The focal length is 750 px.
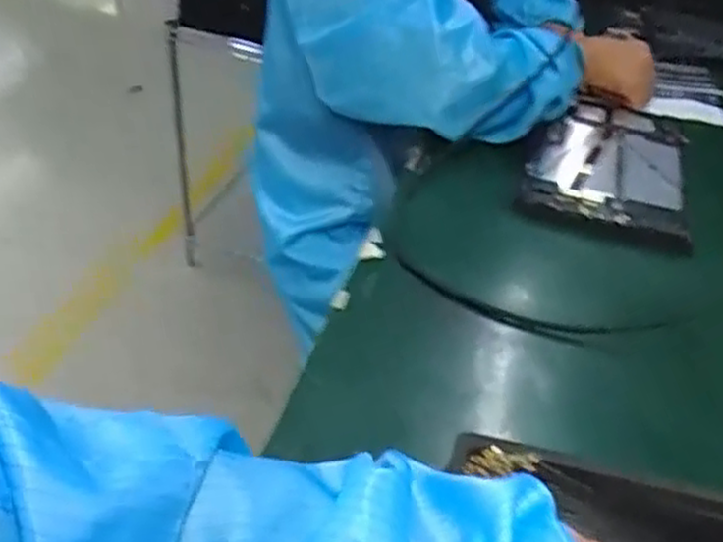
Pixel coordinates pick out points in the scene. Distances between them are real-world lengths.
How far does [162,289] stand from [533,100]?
50.52 inches

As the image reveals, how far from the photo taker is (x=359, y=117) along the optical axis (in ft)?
2.585

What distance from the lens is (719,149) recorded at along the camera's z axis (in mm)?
802

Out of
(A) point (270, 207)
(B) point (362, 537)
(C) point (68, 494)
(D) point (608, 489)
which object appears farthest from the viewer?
(A) point (270, 207)

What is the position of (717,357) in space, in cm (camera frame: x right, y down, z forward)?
(26.2, 6.4, 55.5)

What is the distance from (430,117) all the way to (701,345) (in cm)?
33.9

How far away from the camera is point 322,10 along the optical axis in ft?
2.411

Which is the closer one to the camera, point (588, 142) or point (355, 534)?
point (355, 534)

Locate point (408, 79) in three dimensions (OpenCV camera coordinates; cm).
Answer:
(4.5, -18.7, 73.3)

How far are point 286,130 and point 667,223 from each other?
456mm

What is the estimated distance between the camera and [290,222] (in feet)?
3.003

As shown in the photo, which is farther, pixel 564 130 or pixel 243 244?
pixel 243 244

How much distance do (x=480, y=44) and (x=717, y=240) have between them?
28.3 cm

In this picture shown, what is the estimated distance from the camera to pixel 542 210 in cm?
67.6

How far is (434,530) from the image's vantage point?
316mm

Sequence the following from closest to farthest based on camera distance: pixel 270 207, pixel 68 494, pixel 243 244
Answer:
1. pixel 68 494
2. pixel 270 207
3. pixel 243 244

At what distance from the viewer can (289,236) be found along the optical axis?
0.926 meters

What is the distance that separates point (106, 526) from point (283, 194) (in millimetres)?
743

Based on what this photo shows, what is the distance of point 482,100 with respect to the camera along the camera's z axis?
0.733 meters

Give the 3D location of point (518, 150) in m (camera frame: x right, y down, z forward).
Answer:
(0.156, -0.120, 0.751)

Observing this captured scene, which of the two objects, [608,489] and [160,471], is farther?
[608,489]

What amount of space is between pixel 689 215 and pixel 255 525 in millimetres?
553

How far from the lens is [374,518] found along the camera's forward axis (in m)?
0.285
